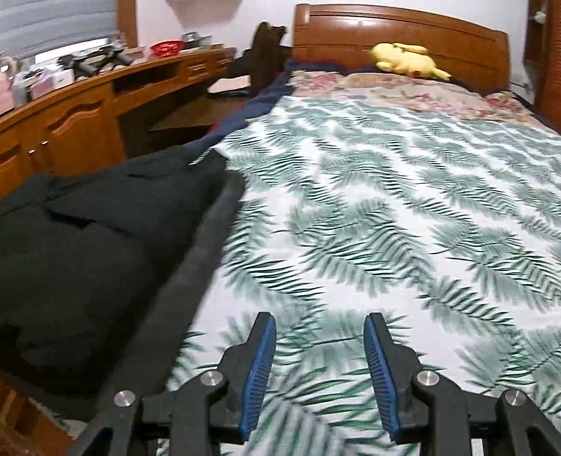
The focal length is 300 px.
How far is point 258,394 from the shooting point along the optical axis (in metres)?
0.078

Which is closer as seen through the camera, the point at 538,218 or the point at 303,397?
the point at 303,397

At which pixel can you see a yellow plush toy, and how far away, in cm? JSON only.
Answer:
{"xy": [406, 60], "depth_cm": 138.4}

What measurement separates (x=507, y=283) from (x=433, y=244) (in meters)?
0.108

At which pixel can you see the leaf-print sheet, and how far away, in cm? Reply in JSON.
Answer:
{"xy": [396, 212], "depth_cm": 39.3}

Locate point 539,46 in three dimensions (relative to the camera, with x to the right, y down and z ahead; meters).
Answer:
(1.630, -1.267, 1.119)

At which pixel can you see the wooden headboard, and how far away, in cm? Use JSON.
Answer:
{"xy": [396, 33], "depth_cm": 147.8}

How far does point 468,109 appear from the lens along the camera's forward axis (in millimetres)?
1094

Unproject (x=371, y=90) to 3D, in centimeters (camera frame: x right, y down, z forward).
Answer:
(41.9, -67.8, 129.7)

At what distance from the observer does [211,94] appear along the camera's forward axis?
1499 millimetres

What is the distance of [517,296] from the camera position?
25.6cm

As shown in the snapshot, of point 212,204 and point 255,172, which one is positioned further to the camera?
point 255,172

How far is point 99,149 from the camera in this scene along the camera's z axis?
898 millimetres

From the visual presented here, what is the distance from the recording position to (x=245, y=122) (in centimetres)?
82.0

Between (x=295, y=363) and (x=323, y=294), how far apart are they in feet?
0.273

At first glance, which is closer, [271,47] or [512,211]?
[512,211]

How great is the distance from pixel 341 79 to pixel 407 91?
0.348 m

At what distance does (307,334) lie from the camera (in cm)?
23.1

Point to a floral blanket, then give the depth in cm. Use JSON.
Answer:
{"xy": [420, 94], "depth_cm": 126.0}

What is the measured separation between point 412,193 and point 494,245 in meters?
0.157

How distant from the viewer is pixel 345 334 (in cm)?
22.7
